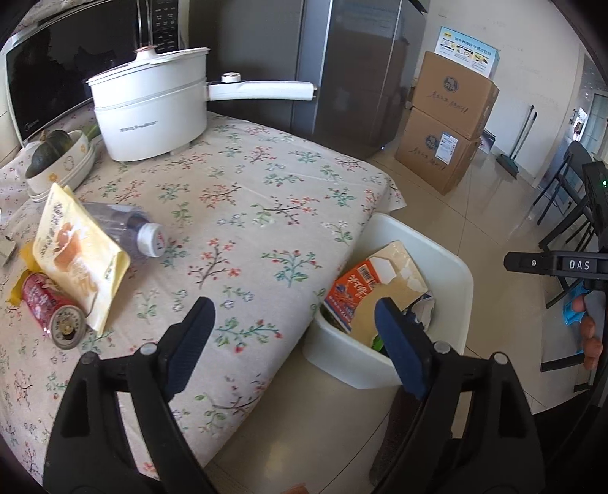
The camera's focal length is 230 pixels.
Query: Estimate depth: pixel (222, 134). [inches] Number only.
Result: 16.0
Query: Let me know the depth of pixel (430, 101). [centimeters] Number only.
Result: 76.0
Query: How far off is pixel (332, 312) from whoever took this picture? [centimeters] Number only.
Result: 31.3
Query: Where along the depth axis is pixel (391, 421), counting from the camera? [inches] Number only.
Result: 13.2
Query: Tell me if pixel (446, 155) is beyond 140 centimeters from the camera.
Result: No.
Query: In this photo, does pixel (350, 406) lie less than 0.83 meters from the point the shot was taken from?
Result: Yes.
